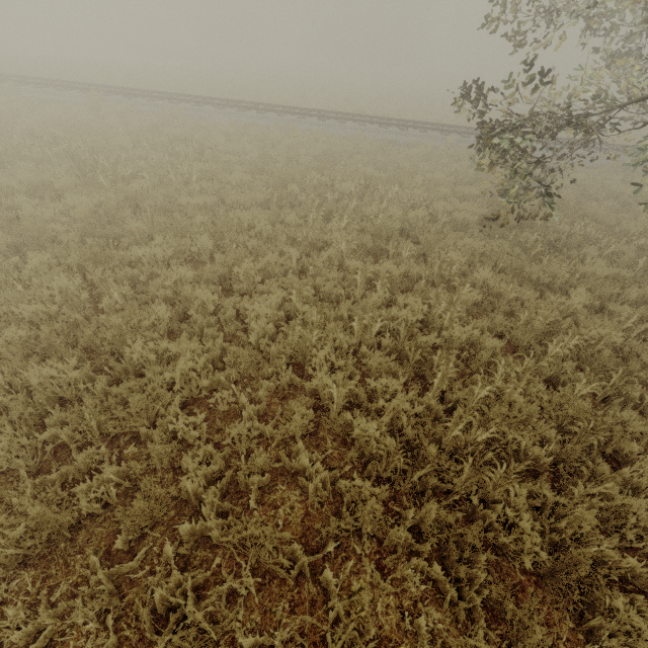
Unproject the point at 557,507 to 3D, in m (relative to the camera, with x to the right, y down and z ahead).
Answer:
(2.56, 2.02, 3.56)

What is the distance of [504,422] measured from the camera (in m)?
4.12

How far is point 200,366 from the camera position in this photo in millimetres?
4484

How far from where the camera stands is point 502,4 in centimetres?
750

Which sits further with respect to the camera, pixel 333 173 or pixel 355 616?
pixel 333 173

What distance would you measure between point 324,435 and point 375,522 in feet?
4.01

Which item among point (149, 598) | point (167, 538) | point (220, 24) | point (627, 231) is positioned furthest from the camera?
point (220, 24)

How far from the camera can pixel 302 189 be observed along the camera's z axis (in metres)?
9.56

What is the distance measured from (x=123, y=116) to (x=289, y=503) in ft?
65.4

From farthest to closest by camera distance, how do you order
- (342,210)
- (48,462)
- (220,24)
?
(220,24) → (342,210) → (48,462)

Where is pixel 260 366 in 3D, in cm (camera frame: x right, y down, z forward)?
(-94, 62, 479)

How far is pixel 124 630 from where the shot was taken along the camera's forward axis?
9.12 ft

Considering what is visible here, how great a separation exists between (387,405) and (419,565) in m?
1.62

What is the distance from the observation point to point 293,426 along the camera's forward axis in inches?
162

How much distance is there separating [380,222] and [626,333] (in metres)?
5.59

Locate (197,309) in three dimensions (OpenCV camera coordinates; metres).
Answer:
(-2.18, -0.25, 5.60)

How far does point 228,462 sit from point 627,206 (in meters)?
15.1

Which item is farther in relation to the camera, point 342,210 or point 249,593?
point 342,210

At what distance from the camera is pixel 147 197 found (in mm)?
8820

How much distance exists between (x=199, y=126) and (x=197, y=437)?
15015mm

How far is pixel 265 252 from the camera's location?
6.87 metres

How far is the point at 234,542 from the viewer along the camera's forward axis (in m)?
2.96

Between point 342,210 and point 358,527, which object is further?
point 342,210
